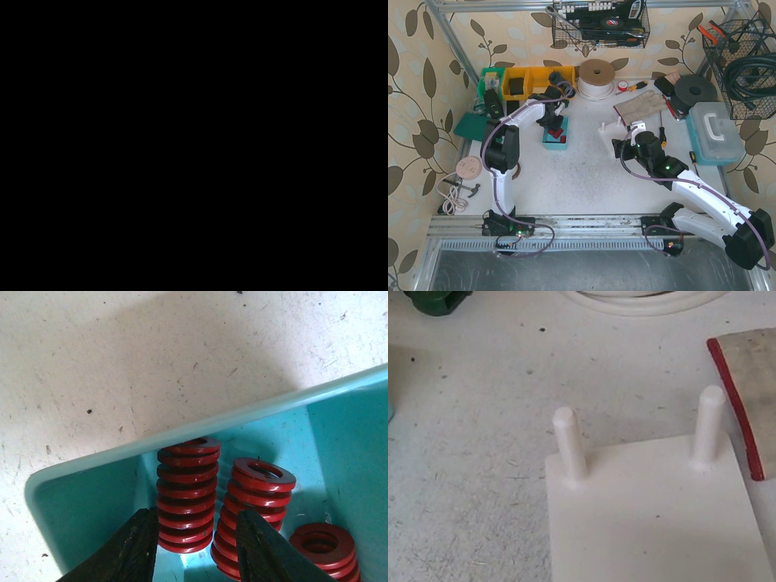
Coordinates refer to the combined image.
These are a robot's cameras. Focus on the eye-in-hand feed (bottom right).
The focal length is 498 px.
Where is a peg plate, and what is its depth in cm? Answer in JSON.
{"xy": [660, 558], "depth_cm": 27.8}
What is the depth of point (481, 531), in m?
0.319
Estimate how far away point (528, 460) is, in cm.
34.5
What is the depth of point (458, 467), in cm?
35.0
